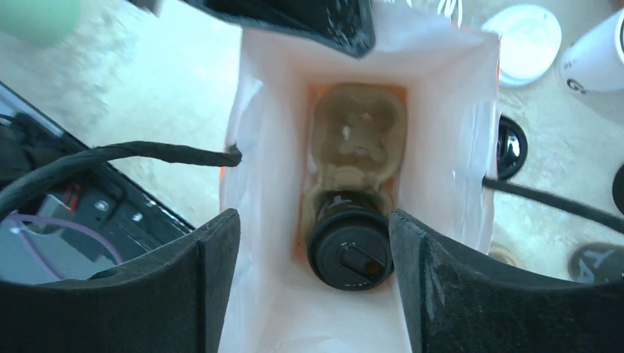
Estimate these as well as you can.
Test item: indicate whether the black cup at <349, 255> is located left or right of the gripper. right
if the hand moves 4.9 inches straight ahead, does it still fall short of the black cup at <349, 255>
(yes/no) no
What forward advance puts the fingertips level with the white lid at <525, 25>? 28.1 centimetres
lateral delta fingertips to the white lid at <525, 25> right: 23.8 centimetres
